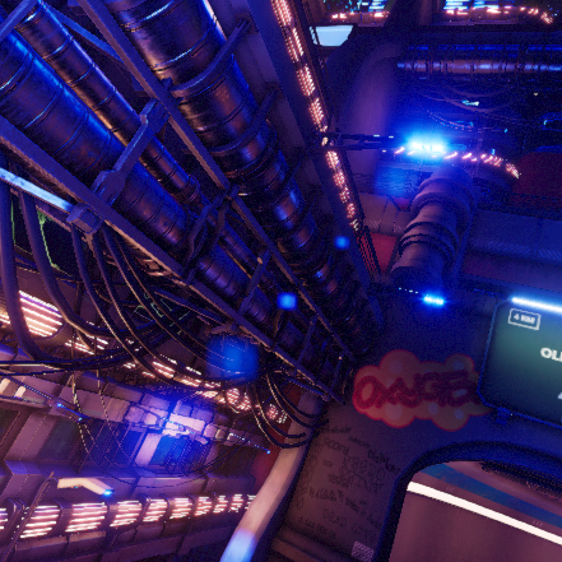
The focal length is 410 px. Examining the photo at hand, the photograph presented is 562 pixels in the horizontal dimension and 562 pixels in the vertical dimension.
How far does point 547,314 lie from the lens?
19.5 meters

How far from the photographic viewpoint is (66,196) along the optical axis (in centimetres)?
673

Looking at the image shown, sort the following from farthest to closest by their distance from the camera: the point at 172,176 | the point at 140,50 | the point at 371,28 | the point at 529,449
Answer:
the point at 371,28, the point at 529,449, the point at 172,176, the point at 140,50

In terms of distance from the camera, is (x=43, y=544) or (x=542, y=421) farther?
(x=542, y=421)

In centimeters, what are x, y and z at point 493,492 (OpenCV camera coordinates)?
(2028, 1998, 3751)

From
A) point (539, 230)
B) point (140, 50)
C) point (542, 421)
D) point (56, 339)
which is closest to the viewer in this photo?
point (140, 50)

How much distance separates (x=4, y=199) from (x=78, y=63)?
8.04ft

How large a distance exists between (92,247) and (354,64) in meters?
28.2

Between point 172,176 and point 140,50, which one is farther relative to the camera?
point 172,176

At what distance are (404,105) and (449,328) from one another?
2997cm

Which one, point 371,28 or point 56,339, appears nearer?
point 56,339

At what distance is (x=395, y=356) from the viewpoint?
72.3 ft

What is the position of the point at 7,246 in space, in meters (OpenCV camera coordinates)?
(-4.04, -0.53, 6.50)

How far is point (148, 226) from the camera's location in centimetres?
787

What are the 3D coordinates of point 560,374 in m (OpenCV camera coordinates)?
(13.28, 4.40, 18.31)

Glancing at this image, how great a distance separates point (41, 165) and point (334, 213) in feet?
28.1

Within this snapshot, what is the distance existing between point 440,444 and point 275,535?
9.03 meters

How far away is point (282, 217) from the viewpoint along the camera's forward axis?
10896mm

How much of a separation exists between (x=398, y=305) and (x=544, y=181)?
22.4 meters

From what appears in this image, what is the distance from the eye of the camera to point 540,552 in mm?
41201

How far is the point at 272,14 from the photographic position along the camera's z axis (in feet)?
25.3

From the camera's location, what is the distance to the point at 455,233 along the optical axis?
2060 cm

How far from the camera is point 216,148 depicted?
841 centimetres
